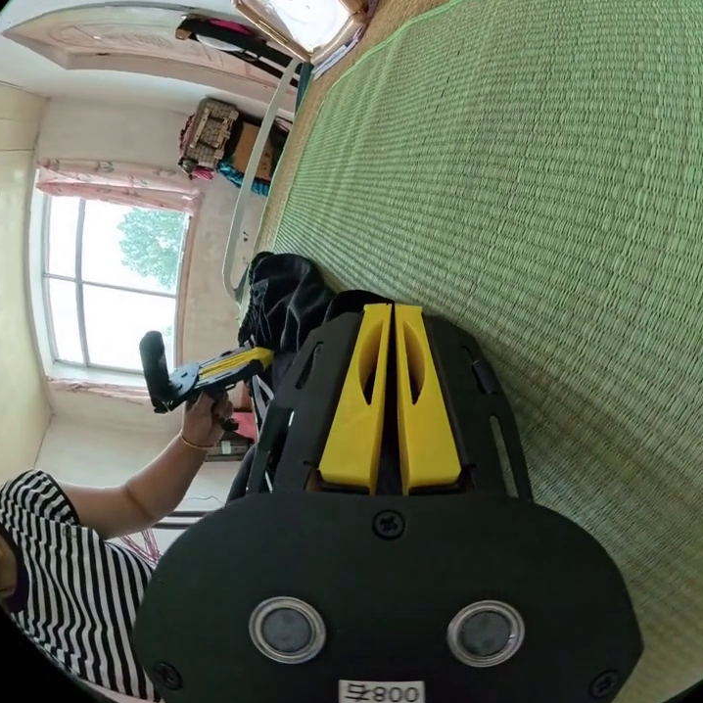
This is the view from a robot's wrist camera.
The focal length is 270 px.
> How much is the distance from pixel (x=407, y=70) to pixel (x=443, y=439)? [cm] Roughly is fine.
28 centimeters
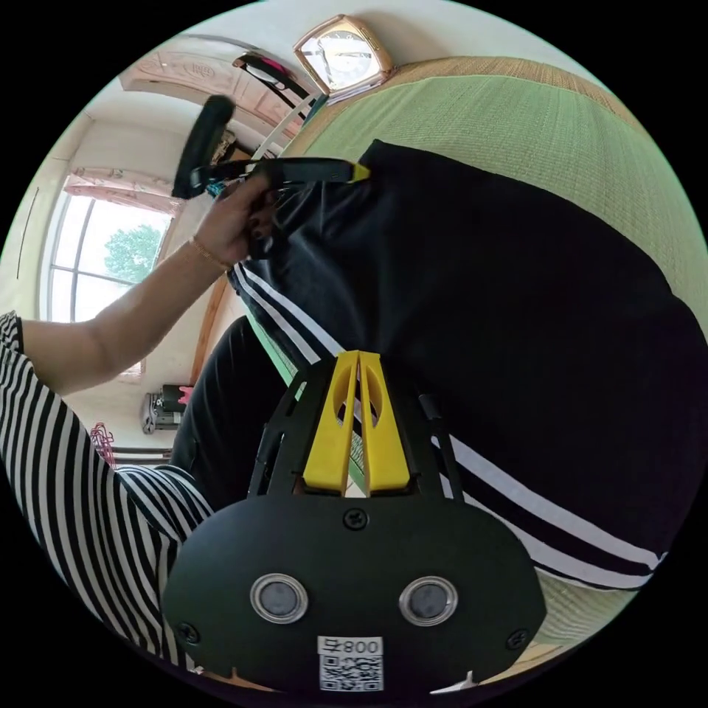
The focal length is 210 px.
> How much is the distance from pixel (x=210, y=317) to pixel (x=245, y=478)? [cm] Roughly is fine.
271 centimeters
